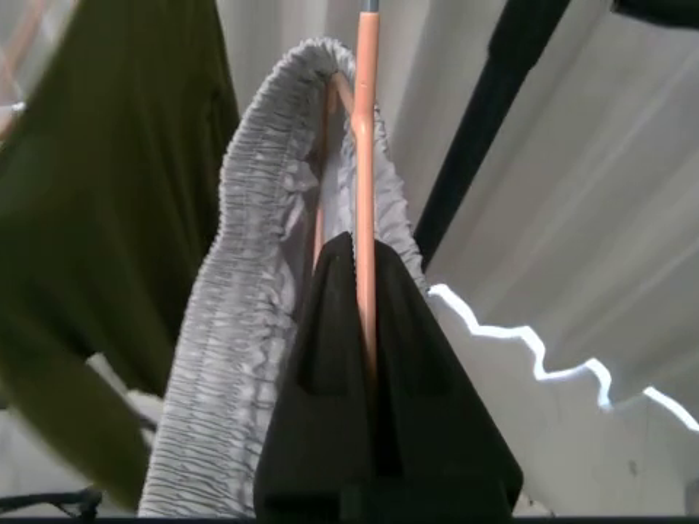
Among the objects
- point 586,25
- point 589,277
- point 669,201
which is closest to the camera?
point 586,25

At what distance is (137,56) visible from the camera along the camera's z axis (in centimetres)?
37.0

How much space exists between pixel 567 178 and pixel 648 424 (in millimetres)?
805

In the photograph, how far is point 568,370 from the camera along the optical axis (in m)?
1.332

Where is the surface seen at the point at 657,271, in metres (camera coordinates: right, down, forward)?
(0.616, 0.019, 0.970)

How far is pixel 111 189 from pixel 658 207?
0.942 metres

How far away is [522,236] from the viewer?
3.555 ft

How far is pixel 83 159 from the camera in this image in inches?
14.65

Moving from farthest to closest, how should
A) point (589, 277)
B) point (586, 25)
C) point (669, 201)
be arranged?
point (589, 277), point (669, 201), point (586, 25)

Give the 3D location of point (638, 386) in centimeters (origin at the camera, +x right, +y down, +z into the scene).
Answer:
(74.7, 32.2, 124.9)

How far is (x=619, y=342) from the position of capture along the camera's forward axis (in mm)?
1172

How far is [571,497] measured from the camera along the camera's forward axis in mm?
1152

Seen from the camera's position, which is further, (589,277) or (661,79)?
(589,277)

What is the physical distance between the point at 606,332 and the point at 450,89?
2.331 feet

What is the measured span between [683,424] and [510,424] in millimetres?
503

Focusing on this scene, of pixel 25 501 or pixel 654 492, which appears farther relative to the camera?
pixel 654 492

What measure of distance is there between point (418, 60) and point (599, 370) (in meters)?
0.973

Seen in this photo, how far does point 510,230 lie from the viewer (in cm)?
108.8

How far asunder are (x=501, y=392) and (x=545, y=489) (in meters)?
0.249

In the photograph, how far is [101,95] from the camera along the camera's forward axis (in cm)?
36.0

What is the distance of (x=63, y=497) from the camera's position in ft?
3.138

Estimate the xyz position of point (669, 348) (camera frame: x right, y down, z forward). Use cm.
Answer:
(73.2, 19.9, 111.1)

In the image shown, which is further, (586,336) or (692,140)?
(586,336)
